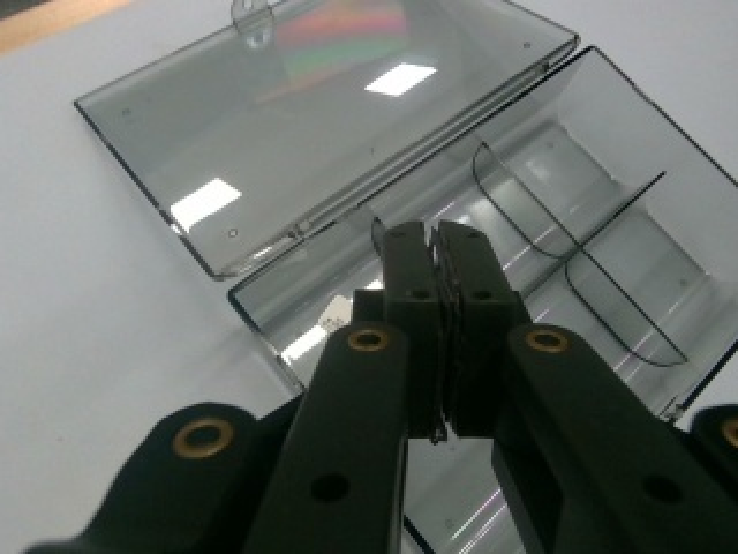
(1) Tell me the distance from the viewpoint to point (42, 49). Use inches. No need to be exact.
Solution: 9
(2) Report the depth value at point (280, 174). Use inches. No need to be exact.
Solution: 9
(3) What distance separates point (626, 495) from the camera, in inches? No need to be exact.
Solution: 2
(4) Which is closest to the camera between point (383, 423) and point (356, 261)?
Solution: point (383, 423)
